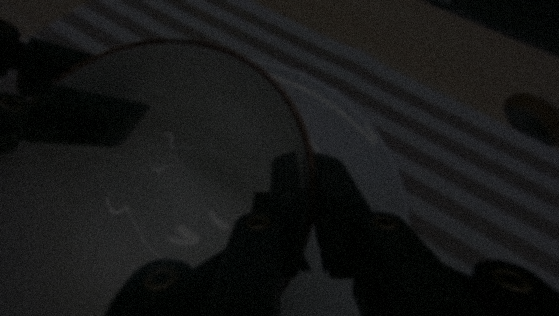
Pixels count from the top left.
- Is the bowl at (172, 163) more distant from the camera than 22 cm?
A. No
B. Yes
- A.
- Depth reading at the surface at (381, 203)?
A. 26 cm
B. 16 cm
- B.
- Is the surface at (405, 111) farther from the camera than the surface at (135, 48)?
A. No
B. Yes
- B.
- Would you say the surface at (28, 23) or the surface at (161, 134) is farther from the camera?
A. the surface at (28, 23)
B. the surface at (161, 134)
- A.
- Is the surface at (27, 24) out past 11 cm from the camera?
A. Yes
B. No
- A.
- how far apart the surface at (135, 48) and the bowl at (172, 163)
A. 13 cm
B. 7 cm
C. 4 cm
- B.
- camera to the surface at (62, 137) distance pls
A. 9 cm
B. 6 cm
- A.
